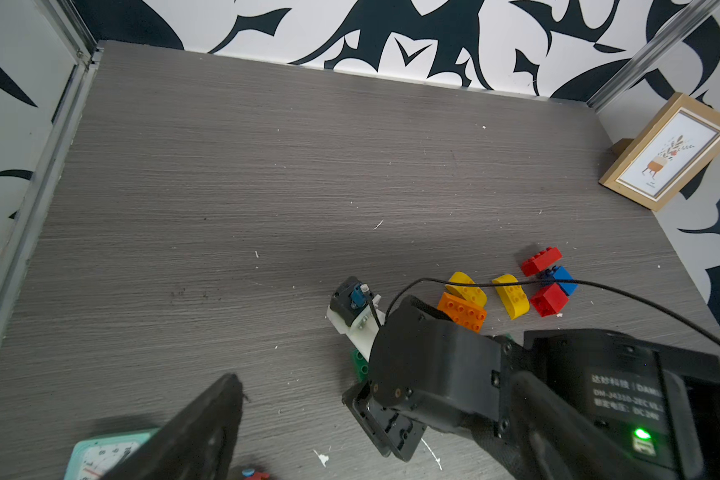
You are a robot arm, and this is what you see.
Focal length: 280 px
[request] how much left or right till im lined up with the orange brick @ (467, 314)
A rough figure will do. Write numbers in words.
[reply] Right fourteen centimetres
[request] Forward gap along the gripper's pointing direction between gripper tips and the orange brick @ (467, 314)? A rough figure will do. Write numbers in words.
[reply] Twenty-four centimetres
